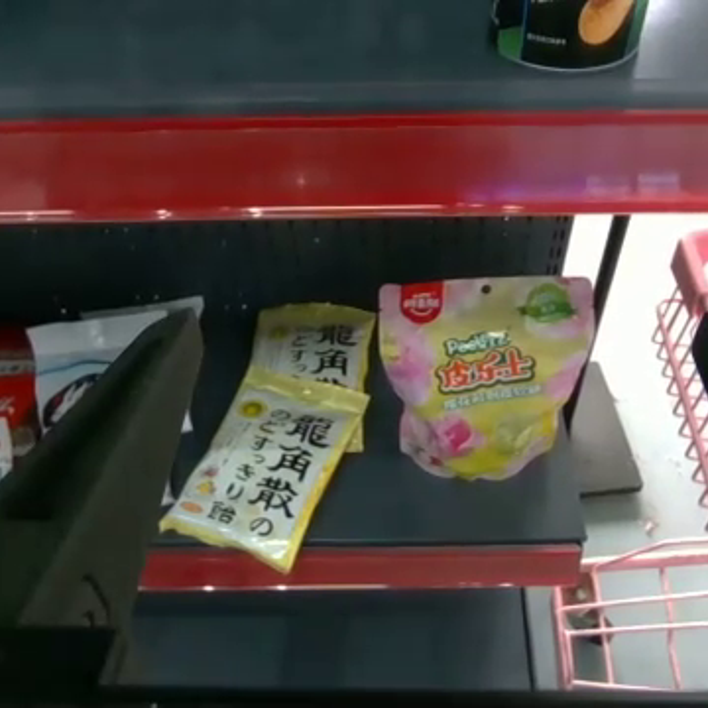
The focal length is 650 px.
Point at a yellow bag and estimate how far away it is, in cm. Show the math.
Pixel: (284, 443)
Endpoints: (225, 545), (305, 380)
Span in the image = √((305 − 225)² + (545 − 380)²) = 183 px
True span ≈ 18.1 cm
Depth = focal length × true span ÷ span in the image = 650 × 18.1 ÷ 183 = 64.3 cm
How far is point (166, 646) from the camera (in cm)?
90.5
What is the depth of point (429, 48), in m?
0.278
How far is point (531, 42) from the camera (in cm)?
25.9
